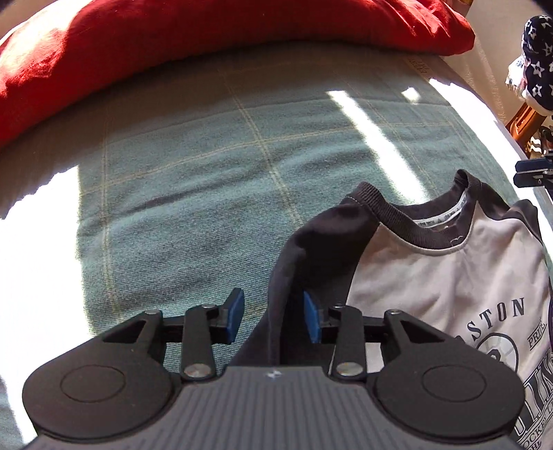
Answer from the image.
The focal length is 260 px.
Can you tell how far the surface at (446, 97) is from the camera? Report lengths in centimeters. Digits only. 34.9
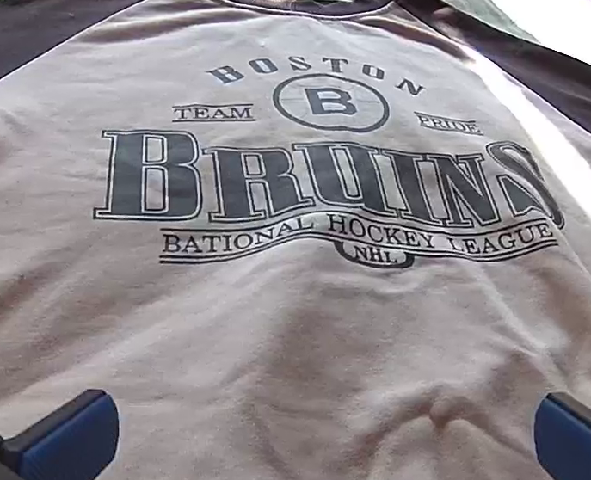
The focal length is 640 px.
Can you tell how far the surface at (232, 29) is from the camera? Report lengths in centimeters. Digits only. 39.5
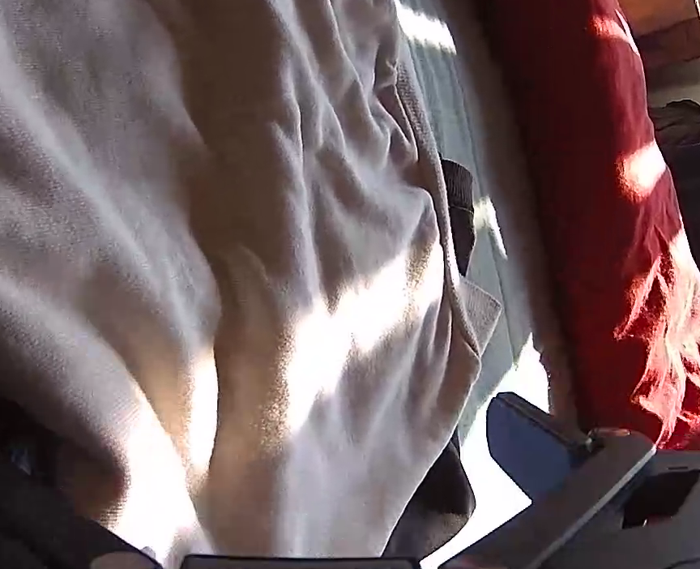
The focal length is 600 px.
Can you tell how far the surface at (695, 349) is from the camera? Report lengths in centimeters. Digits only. 70.6
